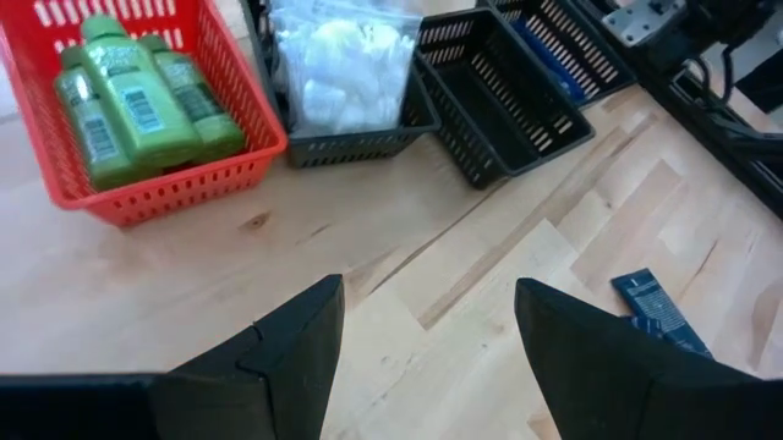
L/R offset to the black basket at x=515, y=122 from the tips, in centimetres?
Right 10.4 centimetres
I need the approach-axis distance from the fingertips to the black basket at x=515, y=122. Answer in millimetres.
291 millimetres
